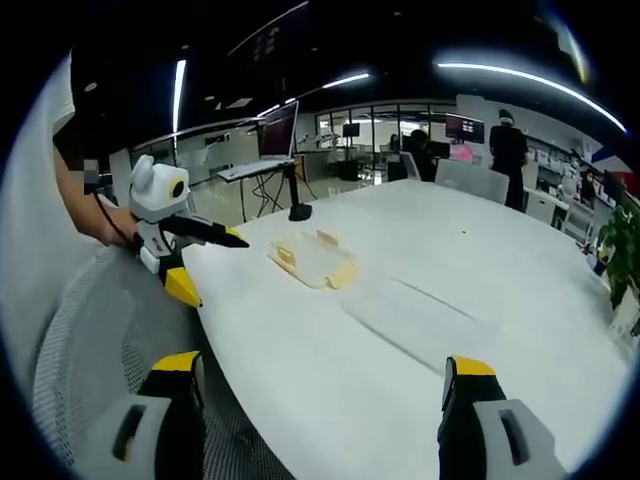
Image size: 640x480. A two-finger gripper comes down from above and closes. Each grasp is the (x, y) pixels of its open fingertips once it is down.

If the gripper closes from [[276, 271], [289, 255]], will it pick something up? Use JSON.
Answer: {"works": true}

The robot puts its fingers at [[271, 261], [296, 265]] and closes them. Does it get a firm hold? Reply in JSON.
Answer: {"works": false, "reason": "finger_hits_object"}

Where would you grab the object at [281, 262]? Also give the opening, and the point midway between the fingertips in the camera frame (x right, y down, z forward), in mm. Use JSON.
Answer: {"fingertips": [[274, 259], [301, 270]], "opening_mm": 69, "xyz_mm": [-60, 17, 372]}

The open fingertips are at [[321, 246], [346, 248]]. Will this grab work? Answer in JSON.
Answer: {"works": false, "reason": "finger_hits_object"}

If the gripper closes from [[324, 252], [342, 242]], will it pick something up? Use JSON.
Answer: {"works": true}

